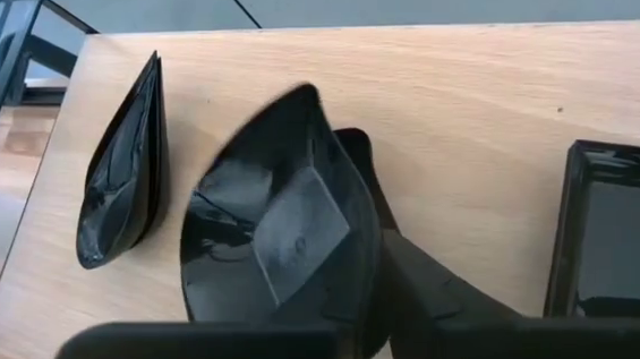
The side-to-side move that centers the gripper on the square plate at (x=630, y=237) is 3.0 inches right.
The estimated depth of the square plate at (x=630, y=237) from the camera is 4.2 inches.
